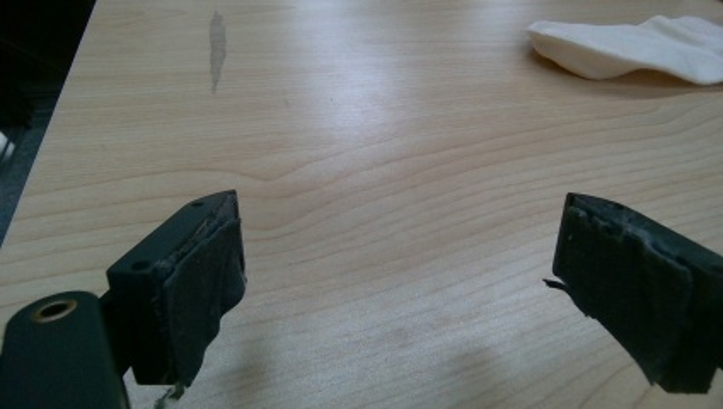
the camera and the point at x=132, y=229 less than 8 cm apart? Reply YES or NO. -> NO
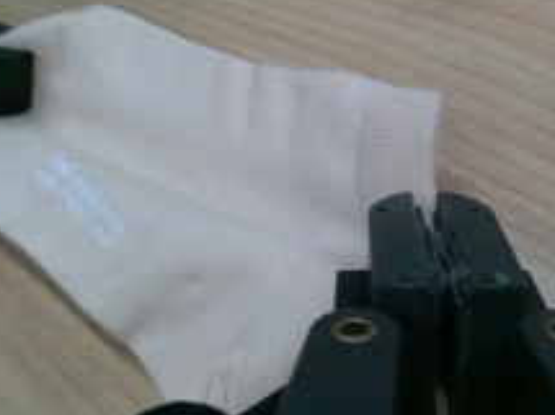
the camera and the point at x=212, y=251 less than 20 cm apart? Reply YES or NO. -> YES
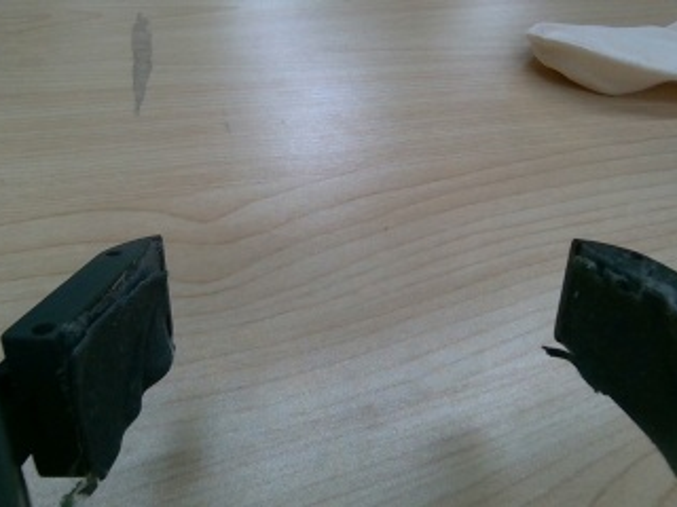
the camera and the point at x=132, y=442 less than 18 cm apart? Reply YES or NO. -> YES
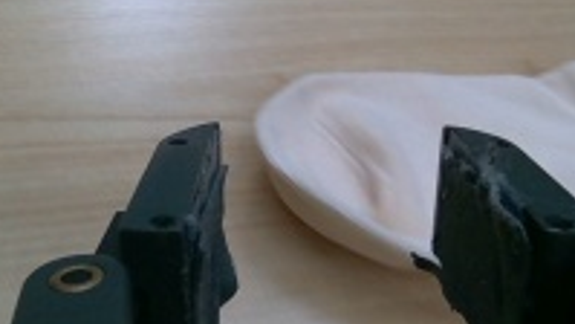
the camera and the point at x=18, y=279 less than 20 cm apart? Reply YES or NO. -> YES
